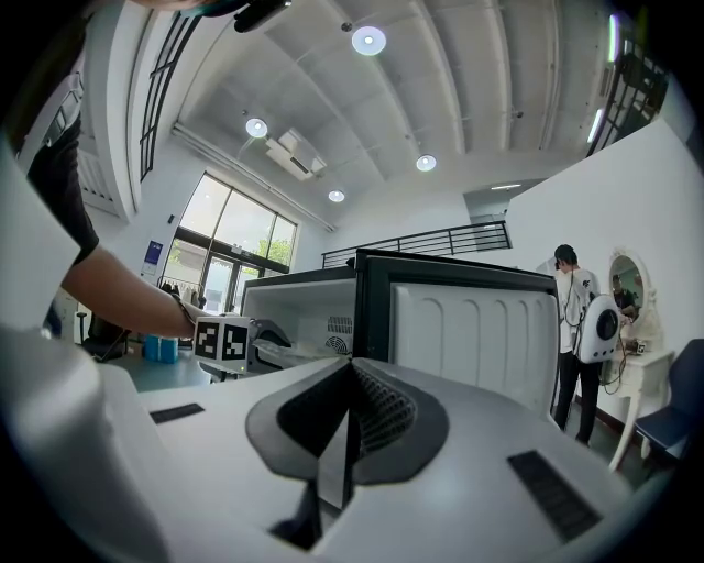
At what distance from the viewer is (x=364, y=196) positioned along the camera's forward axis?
5210 mm

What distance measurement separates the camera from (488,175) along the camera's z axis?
3.294 m

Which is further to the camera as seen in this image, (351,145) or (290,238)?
(290,238)

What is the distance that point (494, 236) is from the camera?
10.645 feet

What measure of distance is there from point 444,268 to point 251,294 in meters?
0.472

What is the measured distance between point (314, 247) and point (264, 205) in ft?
6.629

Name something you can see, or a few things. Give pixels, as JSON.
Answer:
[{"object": "standing person", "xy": [572, 330]}]

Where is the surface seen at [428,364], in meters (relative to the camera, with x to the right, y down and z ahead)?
(0.084, 0.096, 0.163)

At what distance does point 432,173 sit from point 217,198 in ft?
19.154

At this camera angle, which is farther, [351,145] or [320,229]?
[320,229]

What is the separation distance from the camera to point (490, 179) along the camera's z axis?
10.766 ft

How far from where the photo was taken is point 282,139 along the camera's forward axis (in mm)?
3007

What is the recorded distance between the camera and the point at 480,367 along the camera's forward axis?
165 millimetres

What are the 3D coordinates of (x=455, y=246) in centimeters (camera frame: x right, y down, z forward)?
(251.0, -77.0, 363.9)

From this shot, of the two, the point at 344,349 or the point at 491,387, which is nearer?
the point at 491,387

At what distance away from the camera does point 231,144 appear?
2.880 meters

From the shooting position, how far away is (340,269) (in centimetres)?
25.6

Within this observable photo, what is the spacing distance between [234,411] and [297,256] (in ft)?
16.795
